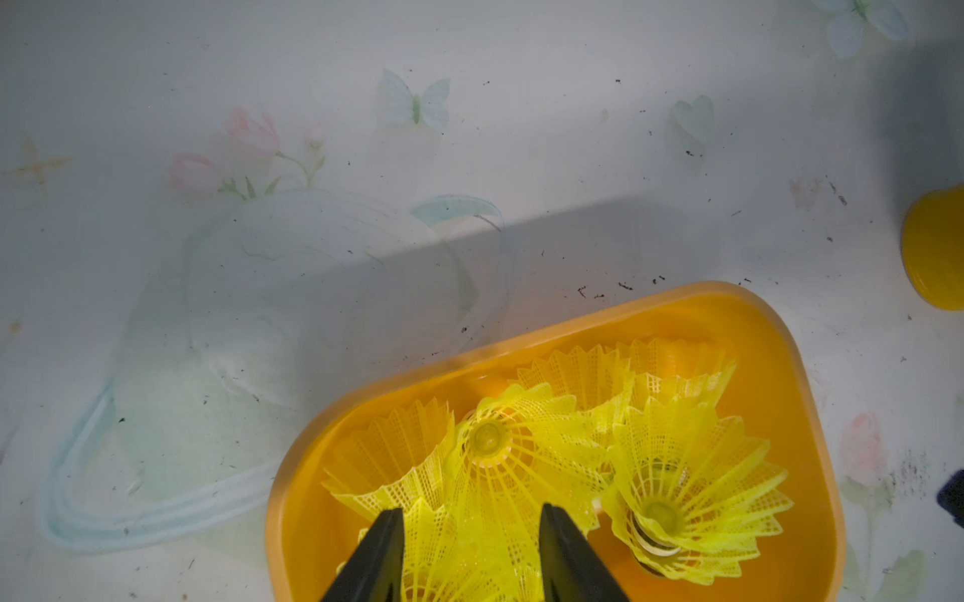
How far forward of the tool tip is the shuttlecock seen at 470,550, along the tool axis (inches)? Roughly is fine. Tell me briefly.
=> To be level with the shuttlecock seen at 470,550, the gripper must still advance 1 inch.
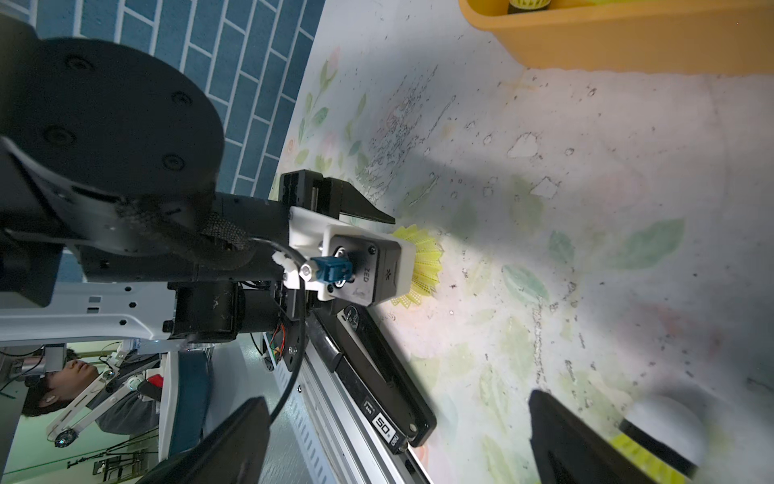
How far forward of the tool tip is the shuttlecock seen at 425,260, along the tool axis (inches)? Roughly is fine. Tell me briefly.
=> To be level with the shuttlecock seen at 425,260, the gripper must still advance 6 inches.
